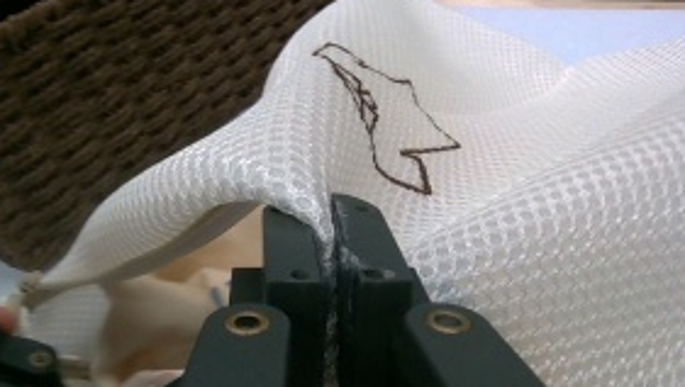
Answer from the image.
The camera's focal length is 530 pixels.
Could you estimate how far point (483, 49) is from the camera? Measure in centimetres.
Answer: It's 27.5 centimetres away.
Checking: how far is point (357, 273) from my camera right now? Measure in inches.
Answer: Point (357, 273) sits about 3.2 inches away.
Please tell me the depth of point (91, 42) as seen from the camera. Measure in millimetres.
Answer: 275 millimetres.
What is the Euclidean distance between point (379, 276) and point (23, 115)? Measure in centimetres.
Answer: Just about 24.7 centimetres.
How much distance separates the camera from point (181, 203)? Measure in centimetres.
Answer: Approximately 12.8 centimetres.
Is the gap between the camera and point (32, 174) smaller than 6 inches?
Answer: no
